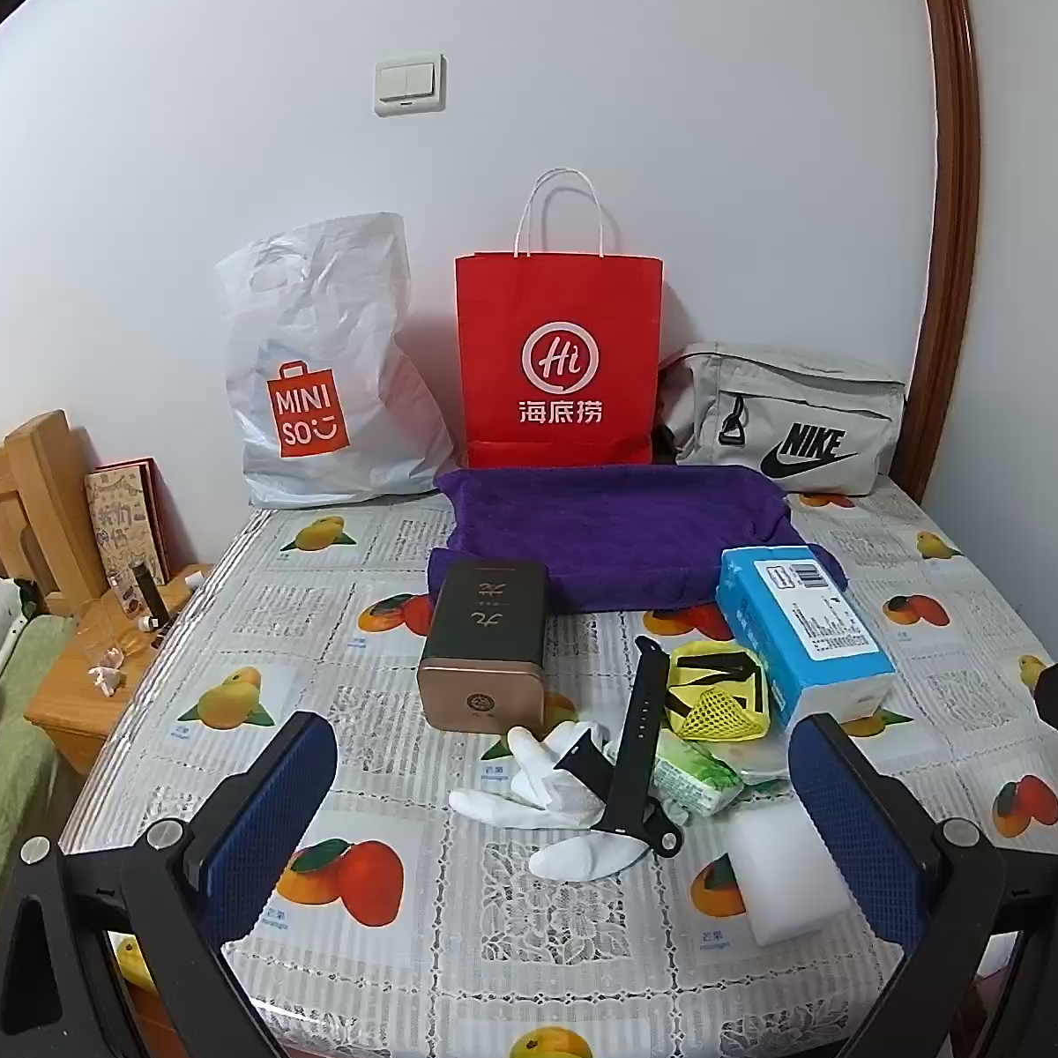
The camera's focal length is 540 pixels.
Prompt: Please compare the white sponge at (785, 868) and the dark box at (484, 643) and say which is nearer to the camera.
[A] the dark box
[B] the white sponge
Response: [B]

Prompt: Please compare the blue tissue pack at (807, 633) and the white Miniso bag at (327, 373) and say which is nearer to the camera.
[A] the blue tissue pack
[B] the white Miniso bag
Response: [A]

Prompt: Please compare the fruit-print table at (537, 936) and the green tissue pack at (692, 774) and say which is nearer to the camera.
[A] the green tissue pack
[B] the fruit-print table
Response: [B]

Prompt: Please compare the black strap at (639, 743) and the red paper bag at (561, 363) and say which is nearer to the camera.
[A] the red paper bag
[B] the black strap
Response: [B]

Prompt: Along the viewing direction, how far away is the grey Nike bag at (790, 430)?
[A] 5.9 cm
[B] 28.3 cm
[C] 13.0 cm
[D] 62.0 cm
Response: [D]

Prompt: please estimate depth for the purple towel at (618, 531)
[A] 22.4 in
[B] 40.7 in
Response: [A]

